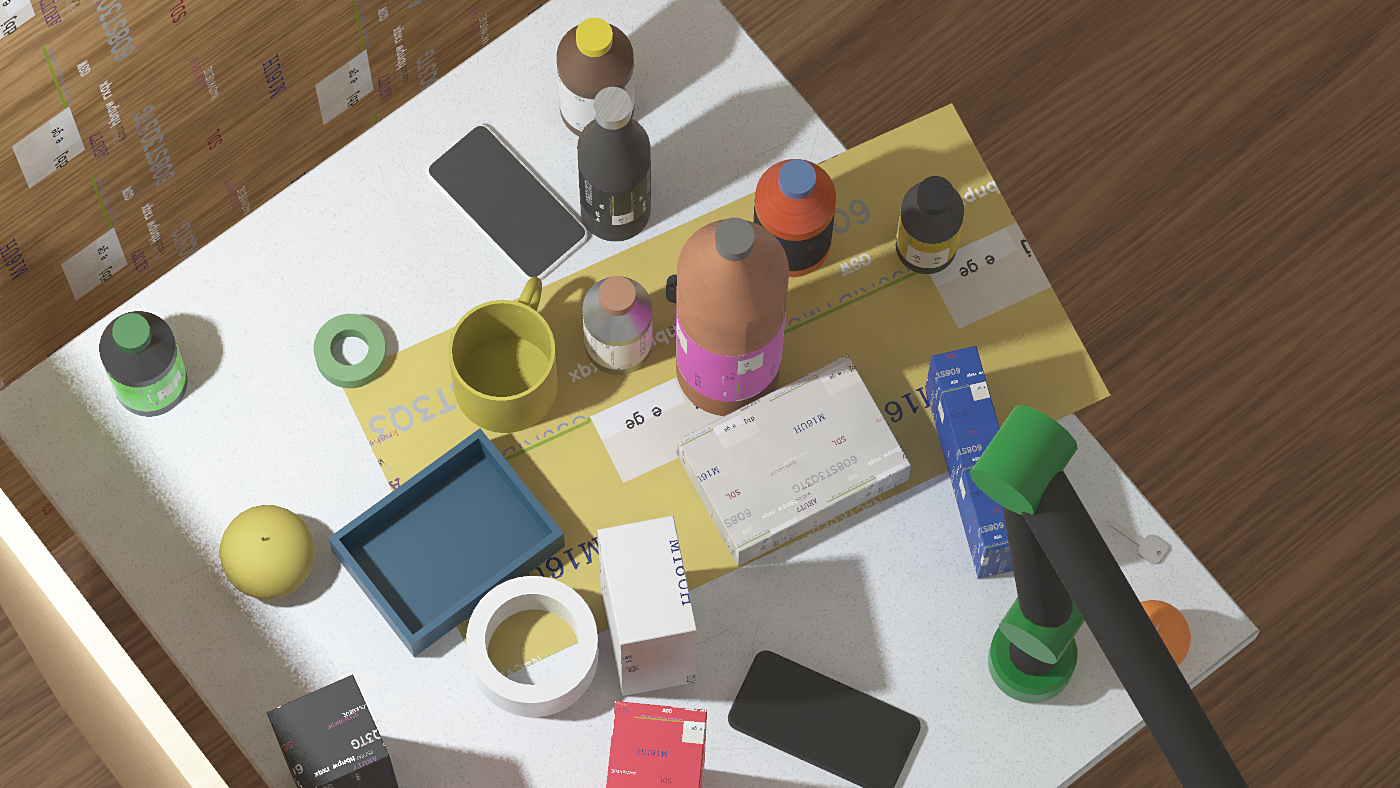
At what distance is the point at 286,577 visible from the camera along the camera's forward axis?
319.6 centimetres

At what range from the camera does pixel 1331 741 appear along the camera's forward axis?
414.5cm

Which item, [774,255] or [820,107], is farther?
[820,107]

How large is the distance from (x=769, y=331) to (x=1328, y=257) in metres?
1.346

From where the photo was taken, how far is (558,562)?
325.9cm

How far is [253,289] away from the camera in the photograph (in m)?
3.333

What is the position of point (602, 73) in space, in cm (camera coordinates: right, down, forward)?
(-8.1, -26.5, 326.6)

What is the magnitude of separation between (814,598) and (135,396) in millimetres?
582

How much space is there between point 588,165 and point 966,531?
1.423ft

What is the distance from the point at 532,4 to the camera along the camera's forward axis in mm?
3851

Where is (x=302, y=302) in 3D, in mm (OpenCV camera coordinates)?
(-335, -77, 3330)

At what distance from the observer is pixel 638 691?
3.219 m

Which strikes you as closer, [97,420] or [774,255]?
[774,255]

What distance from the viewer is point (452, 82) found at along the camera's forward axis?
339.4cm

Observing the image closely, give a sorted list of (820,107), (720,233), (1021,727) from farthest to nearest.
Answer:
(820,107) → (1021,727) → (720,233)

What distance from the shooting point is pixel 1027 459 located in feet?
9.143

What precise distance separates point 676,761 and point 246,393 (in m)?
0.547

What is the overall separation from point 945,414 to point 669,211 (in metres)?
0.313

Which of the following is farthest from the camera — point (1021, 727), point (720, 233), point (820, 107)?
point (820, 107)

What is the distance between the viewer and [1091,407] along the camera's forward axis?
425.9cm

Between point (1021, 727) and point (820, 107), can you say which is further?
point (820, 107)

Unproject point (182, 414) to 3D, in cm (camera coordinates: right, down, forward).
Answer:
(-43.2, 1.7, 329.7)

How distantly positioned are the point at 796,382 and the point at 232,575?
19.24 inches
